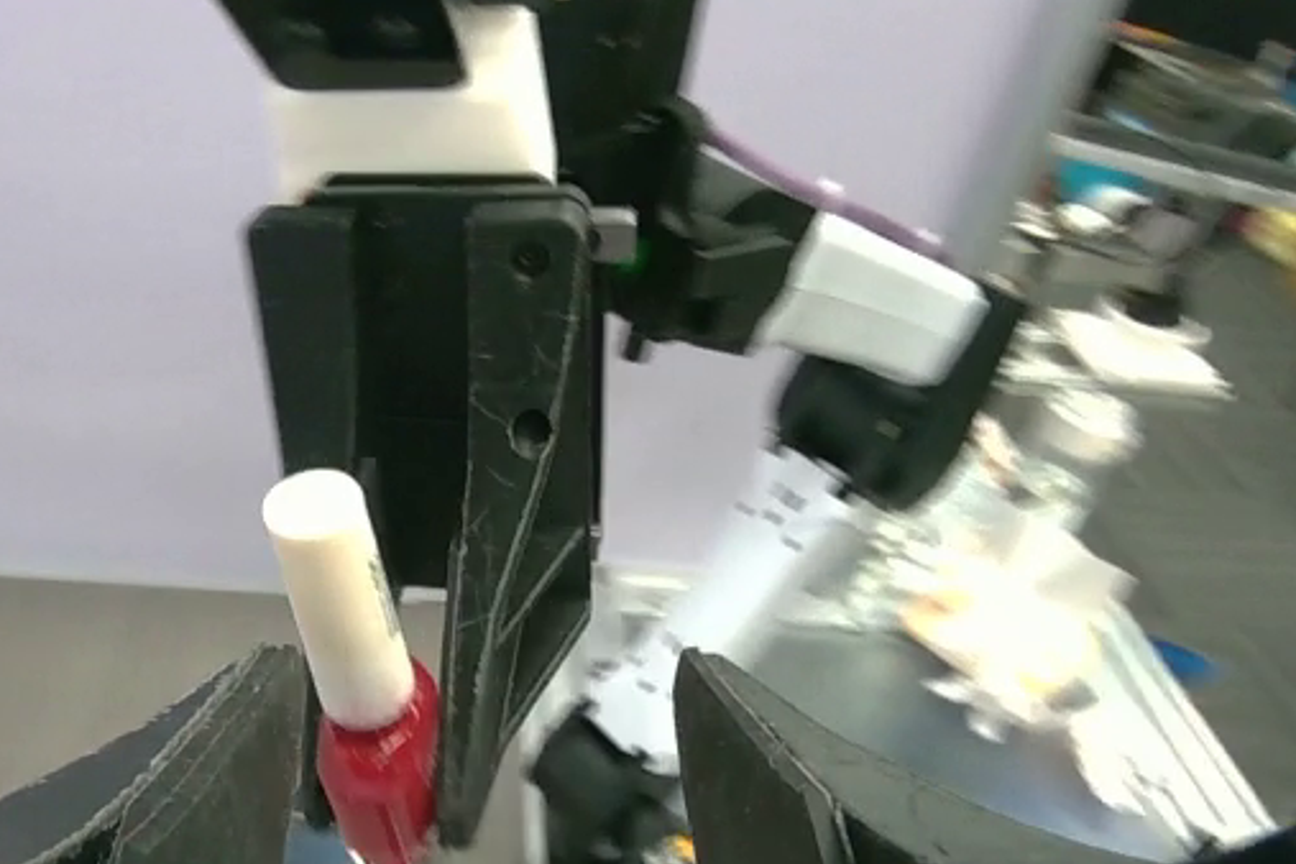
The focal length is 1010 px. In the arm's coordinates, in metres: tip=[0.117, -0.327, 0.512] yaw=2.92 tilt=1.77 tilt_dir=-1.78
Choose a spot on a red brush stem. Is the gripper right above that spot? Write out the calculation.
Red brush stem: pixel (374, 770)
Spot straight below the gripper: below the picture
Offset right in the picture ≈ -0.018 m
Offset up in the picture ≈ 0.007 m
Picture right, in the arm's axes = (cos(yaw), sin(yaw)) = (cos(2.92), sin(2.92)) = (-0.976, 0.220)
Picture up, in the arm's axes = (-sin(yaw), cos(yaw)) = (-0.220, -0.976)
Move = offset right × picture right + offset up × picture up = -0.018 × (-0.976, 0.220) + 0.007 × (-0.220, -0.976) = (0.016, -0.011) m
Target = tip + move = (0.117, -0.327) + (0.016, -0.011) = (0.133, -0.338) m
Length of the move = √(0.016² + (-0.011)²) = 0.019 m
Lined up (within 0.02 m)? 0.019 < 0.02, so yes
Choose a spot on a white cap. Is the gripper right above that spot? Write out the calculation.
White cap: pixel (318, 525)
Spot straight below the gripper: below the picture
Offset right in the picture ≈ -0.026 m
Offset up in the picture ≈ 0.012 m
Picture right, in the arm's axes = (cos(yaw), sin(yaw)) = (cos(2.92), sin(2.92)) = (-0.976, 0.220)
Picture up, in the arm's axes = (-sin(yaw), cos(yaw)) = (-0.220, -0.976)
Move = offset right × picture right + offset up × picture up = -0.026 × (-0.976, 0.220) + 0.012 × (-0.220, -0.976) = (0.023, -0.017) m
Target = tip + move = (0.117, -0.327) + (0.023, -0.017) = (0.140, -0.344) m
Length of the move = √(0.023² + (-0.017)²) = 0.029 m
Lined up (within 0.02 m)? 0.029 ≥ 0.02, so no
